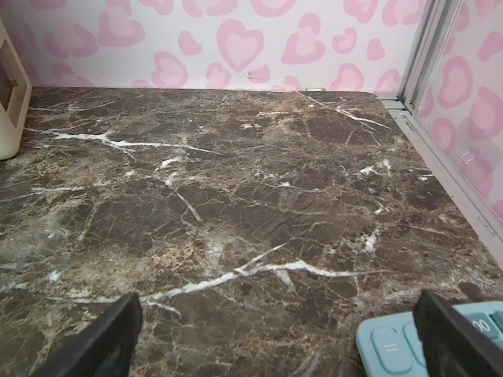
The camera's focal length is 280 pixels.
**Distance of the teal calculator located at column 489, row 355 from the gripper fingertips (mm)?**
57 millimetres

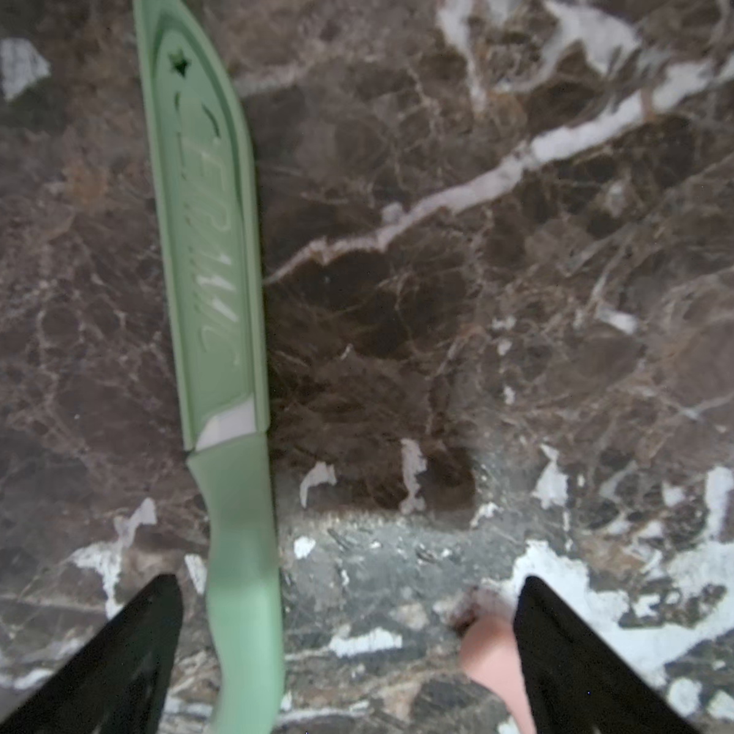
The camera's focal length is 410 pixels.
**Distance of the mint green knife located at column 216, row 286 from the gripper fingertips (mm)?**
72 millimetres

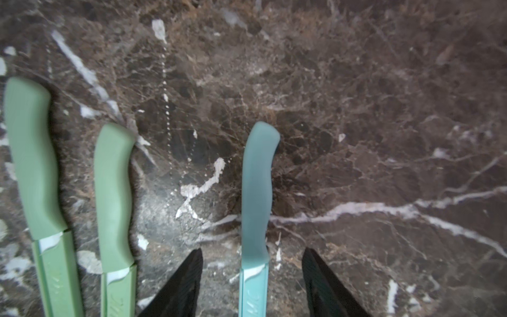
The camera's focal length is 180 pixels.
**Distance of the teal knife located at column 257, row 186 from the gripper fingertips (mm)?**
37 millimetres

